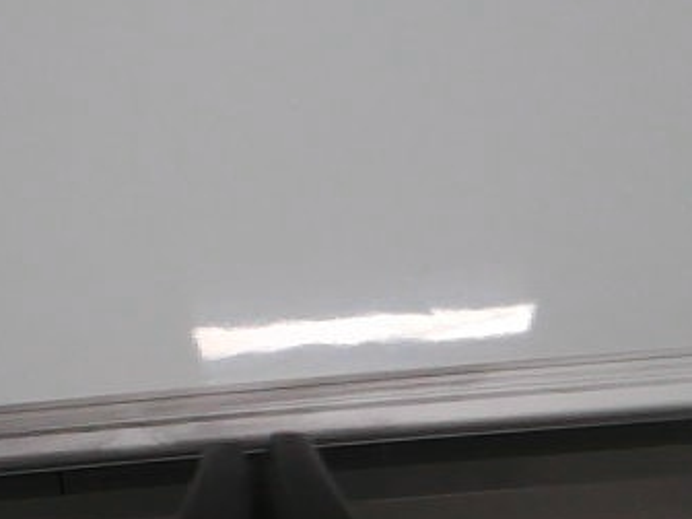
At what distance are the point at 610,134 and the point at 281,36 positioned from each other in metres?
0.11

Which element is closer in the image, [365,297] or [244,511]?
[244,511]

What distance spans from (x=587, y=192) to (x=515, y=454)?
3.49 inches

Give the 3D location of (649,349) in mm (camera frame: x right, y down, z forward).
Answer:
(94, 28, 323)

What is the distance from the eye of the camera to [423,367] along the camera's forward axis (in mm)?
322

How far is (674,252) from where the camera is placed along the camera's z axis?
324 millimetres

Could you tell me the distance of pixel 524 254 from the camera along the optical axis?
0.32m

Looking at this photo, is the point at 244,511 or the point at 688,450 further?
the point at 688,450

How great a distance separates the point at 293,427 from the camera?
31.5cm

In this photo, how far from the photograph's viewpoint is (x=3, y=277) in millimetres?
322

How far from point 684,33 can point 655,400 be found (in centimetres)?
11.5

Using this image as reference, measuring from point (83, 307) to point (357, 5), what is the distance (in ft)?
0.44

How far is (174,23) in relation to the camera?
33.0 centimetres

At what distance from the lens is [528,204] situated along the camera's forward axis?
32.5cm

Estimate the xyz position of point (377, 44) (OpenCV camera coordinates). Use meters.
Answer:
(0.010, -0.070, 0.328)

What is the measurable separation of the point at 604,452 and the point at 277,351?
0.389ft

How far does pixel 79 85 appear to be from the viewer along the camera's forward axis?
0.33 meters

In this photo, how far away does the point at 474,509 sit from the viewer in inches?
14.40

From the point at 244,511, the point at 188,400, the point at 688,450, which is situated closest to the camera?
the point at 244,511

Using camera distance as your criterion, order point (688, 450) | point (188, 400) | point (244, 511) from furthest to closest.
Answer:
1. point (688, 450)
2. point (188, 400)
3. point (244, 511)

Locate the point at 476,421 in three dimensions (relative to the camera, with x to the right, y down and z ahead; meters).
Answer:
(0.040, 0.050, 0.317)

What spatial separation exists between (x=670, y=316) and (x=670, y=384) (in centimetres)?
2.1
